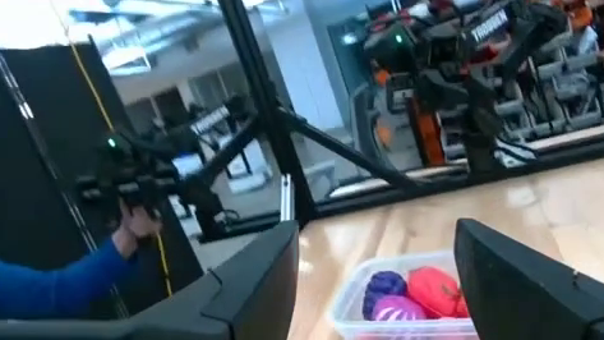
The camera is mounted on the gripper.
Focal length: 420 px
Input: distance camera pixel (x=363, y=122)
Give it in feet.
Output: approx. 7.3 ft
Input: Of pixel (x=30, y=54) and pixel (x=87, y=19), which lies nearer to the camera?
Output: pixel (x=30, y=54)
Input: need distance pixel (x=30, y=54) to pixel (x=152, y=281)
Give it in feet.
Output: approx. 4.8 ft
